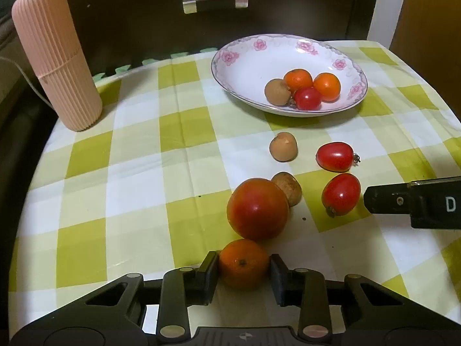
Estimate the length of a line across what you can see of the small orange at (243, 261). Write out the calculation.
Actual size ≈ 3.1 cm
Edge pixels: (242, 289), (245, 239)
Apparent size = √((245 - 242)² + (289 - 239)²) = 50 px
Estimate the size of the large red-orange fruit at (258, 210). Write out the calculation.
Actual size ≈ 4.1 cm
Edge pixels: (233, 191), (283, 229)
Apparent size = √((283 - 233)² + (229 - 191)²) = 63 px
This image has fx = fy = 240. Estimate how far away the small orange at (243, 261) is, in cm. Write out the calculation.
Depth = focal length × actual size / apparent size = 240 × 3.1 / 50 = 14.9 cm
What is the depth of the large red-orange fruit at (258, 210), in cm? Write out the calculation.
Depth = focal length × actual size / apparent size = 240 × 4.1 / 63 = 15.6 cm
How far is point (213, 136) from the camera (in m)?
0.23
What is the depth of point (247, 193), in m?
0.15
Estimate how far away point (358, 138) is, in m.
0.23
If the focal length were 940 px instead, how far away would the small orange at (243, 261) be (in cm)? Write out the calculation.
Depth = focal length × actual size / apparent size = 940 × 3.1 / 50 = 58.3 cm
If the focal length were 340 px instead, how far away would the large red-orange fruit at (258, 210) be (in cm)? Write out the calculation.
Depth = focal length × actual size / apparent size = 340 × 4.1 / 63 = 22.1 cm
